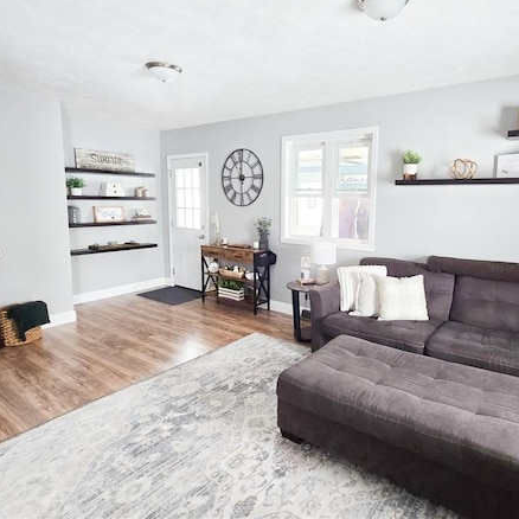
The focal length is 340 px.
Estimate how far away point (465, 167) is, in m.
3.014
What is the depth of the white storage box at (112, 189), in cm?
469.1
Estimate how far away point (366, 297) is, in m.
2.949
